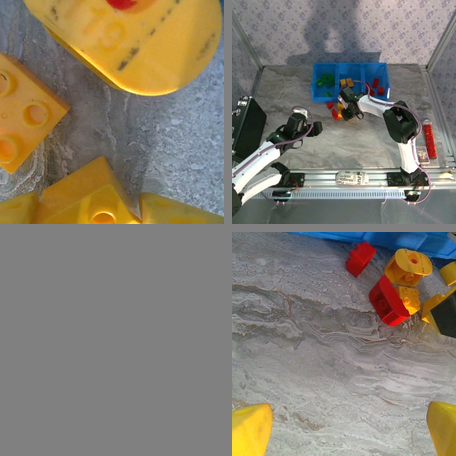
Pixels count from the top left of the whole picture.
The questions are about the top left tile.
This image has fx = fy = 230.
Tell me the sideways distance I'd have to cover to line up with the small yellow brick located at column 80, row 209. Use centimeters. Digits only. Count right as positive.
-0.3

